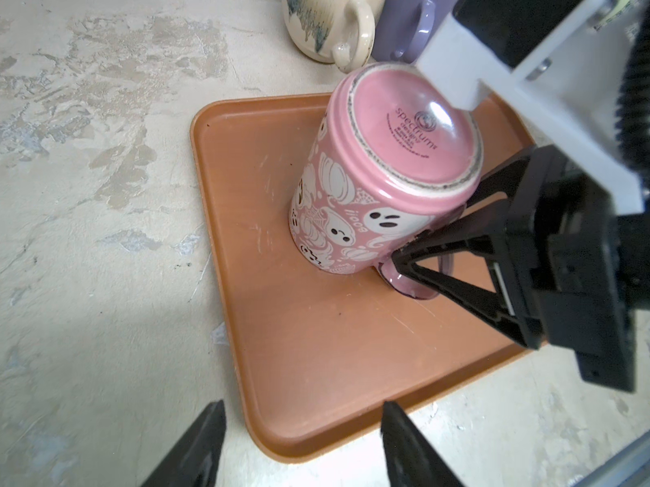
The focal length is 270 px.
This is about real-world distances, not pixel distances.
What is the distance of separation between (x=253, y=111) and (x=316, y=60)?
0.367ft

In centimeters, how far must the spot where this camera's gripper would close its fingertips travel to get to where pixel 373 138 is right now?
10.3

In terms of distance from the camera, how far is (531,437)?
0.775 ft

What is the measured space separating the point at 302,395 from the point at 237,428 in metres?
0.046

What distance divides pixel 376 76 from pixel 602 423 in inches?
13.01

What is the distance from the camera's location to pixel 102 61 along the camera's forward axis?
0.758ft

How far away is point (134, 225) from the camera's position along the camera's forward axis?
7.74 inches

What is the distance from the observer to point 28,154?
0.622ft

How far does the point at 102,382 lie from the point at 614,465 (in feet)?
1.298

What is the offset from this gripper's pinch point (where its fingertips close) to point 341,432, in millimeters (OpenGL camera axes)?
(18, -70, -92)

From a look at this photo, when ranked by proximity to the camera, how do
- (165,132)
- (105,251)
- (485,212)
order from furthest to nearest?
(165,132) → (105,251) → (485,212)

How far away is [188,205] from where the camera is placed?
21.3 cm

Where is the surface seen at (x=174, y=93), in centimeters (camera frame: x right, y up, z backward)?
(-14.1, 13.1, -24.2)

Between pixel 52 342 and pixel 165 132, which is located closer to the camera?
pixel 52 342

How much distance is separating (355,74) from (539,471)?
0.981 ft

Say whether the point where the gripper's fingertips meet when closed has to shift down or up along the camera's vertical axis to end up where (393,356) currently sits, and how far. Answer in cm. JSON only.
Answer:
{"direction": "down", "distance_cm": 3.4}

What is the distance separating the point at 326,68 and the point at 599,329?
0.312 m

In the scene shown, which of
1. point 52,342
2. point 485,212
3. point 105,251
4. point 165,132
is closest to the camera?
point 485,212

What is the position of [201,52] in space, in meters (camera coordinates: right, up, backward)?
(-0.128, 0.184, -0.266)

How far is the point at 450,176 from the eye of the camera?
0.133 meters

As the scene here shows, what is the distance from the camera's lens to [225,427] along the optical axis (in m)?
0.092

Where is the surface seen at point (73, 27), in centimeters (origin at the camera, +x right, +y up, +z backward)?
(-23.8, 19.2, -23.4)

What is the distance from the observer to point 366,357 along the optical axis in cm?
21.3

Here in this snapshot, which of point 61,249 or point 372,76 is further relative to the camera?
point 61,249

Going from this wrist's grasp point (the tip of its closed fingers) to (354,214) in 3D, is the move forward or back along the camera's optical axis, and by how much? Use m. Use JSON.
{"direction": "forward", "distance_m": 0.050}

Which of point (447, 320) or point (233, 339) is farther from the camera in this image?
point (447, 320)

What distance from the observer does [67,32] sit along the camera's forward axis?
9.06 inches
